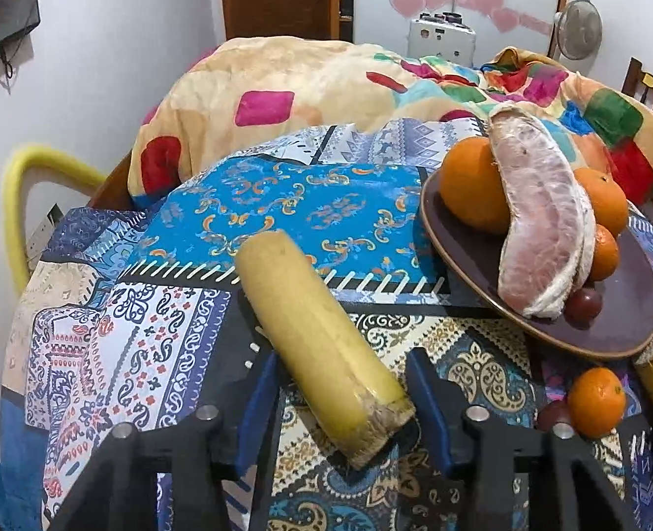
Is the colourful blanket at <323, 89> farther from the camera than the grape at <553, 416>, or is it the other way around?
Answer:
The colourful blanket is deeper.
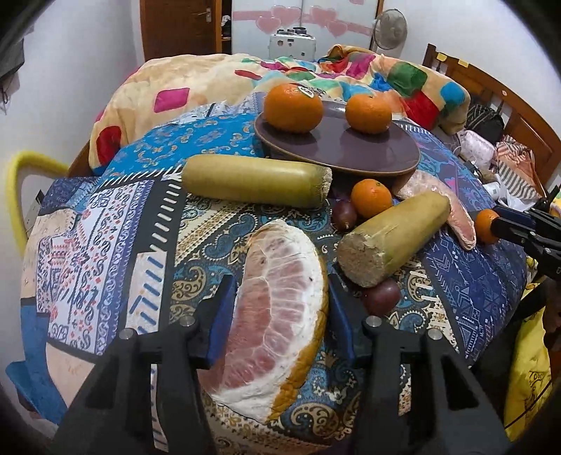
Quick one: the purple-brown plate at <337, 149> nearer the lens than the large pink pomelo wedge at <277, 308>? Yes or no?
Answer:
no
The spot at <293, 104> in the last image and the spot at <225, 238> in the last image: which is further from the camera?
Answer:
The spot at <293, 104> in the last image lies farther out.
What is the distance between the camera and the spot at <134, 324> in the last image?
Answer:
Roughly 4.0 inches.
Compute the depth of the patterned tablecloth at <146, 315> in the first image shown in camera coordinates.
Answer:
About 6.1 inches.
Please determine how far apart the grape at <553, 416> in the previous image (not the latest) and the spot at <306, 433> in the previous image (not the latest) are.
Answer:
About 4.3 inches.
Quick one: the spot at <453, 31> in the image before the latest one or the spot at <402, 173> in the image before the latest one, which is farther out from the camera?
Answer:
The spot at <453, 31> in the image before the latest one, I'd say.
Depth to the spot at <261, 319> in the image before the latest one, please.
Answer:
About 4.9 inches.
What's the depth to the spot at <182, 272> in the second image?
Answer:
5.0 inches or so.
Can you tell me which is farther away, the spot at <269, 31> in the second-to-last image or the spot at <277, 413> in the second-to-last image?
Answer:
Farther: the spot at <269, 31> in the second-to-last image
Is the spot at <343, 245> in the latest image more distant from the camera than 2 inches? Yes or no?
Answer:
yes
